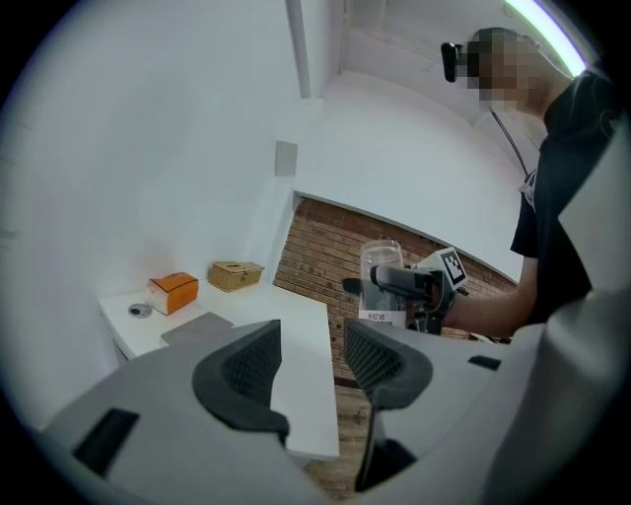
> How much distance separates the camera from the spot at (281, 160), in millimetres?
From the viewpoint of this photo, the spot at (281, 160) is 859 millimetres away.
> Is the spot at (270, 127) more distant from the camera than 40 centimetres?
yes
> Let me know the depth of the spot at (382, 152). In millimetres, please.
The distance from the camera to the spot at (382, 152) is 944 millimetres.
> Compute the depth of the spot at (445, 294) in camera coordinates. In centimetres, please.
In this image, the depth of the spot at (445, 294) is roughly 16.0 centimetres.
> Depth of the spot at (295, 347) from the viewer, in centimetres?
The camera is separated from the spot at (295, 347) by 38.4 centimetres.
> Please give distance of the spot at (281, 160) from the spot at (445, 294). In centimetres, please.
The segment joining the spot at (281, 160) and the spot at (445, 294) has a length of 103.1 centimetres.
